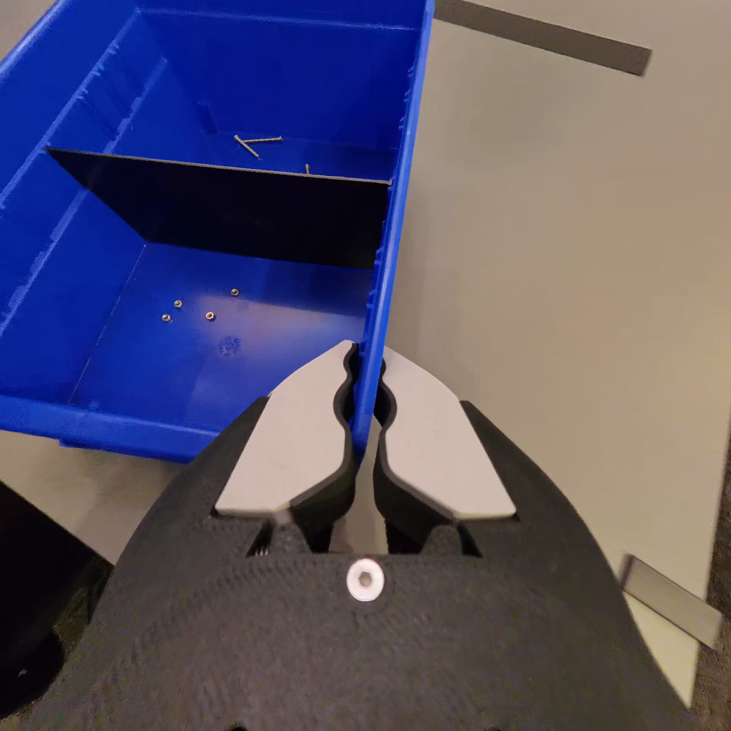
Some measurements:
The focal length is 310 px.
Prompt: Which is the more faraway one, point [575, 227] or point [306, 200]?
Response: point [575, 227]

Prompt: What is the true 3D distance from point [46, 672] to point [230, 69] in cm?
Response: 64.8

Prompt: Given point [230, 69] and point [46, 672], return the one closer to the camera.
Response: point [230, 69]

Prompt: Let me know the depth of point [55, 653]. [cm]
Response: 37.0

Prompt: When you look at this picture and think about how far things are from the camera, which would you say is nearer, point [156, 431] or point [210, 516]?
Response: point [210, 516]

Prompt: how far is it point [306, 200] to point [55, 653]
[cm]
Response: 59.1

